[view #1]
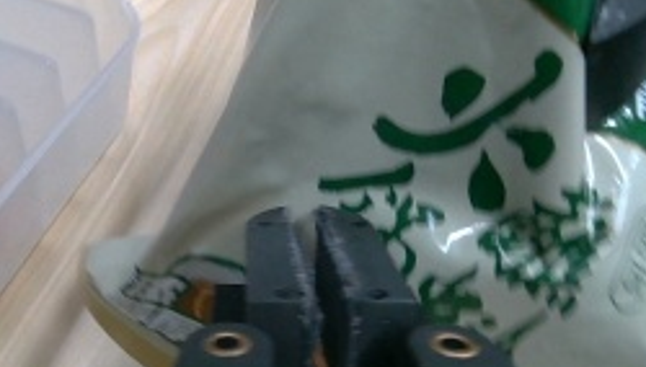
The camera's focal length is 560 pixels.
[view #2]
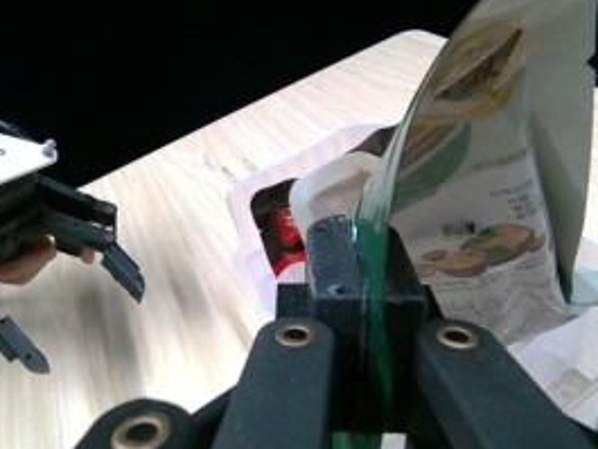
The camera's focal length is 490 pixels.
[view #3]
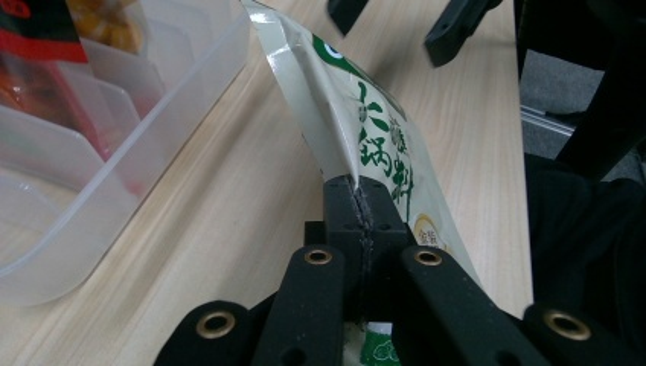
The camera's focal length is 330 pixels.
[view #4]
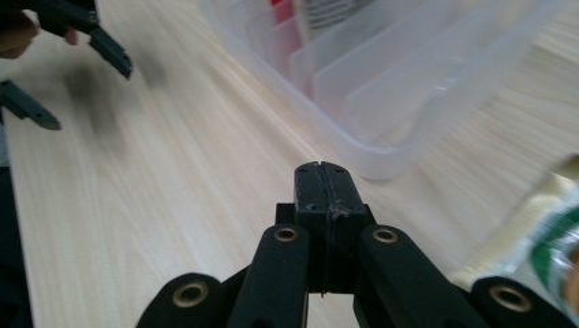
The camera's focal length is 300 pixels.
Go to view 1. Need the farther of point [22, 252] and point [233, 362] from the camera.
point [22, 252]
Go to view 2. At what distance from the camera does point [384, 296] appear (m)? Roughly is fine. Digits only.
0.08
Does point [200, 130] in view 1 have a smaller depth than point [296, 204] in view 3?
No.
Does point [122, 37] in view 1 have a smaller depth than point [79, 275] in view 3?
No.
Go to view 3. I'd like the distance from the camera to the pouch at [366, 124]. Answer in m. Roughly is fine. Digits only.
0.13
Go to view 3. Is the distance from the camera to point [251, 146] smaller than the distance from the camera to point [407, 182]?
No.
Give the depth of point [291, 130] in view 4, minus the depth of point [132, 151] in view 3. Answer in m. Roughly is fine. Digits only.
0.08
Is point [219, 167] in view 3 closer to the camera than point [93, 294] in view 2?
Yes.
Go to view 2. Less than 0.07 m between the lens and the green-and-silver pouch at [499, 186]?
No.
